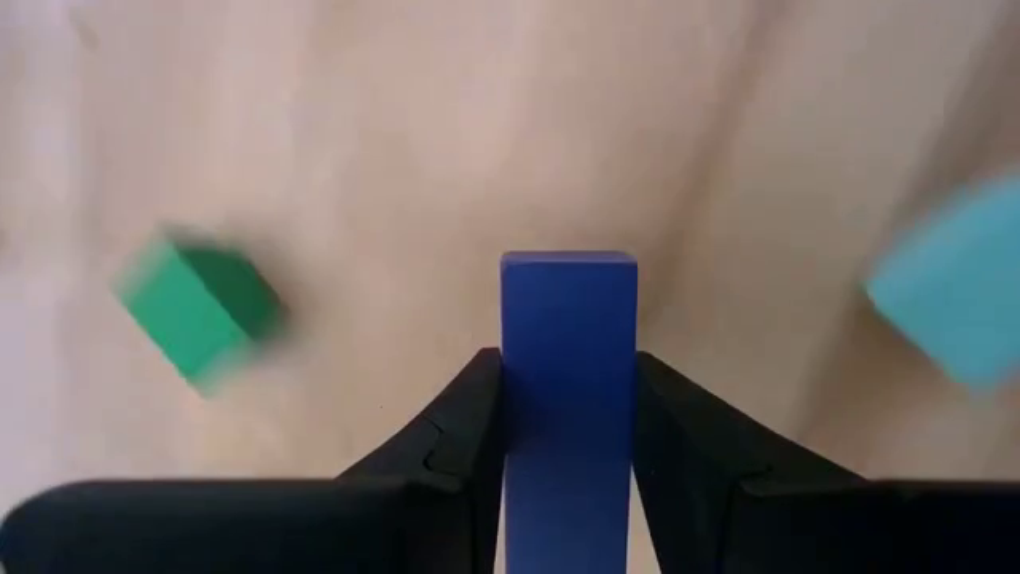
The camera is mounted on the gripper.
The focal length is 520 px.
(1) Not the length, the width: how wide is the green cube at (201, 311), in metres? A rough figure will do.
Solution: approximately 0.04 meters
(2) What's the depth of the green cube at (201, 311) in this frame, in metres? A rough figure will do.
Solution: approximately 0.15 meters
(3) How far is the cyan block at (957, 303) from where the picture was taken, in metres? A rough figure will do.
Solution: approximately 0.11 meters
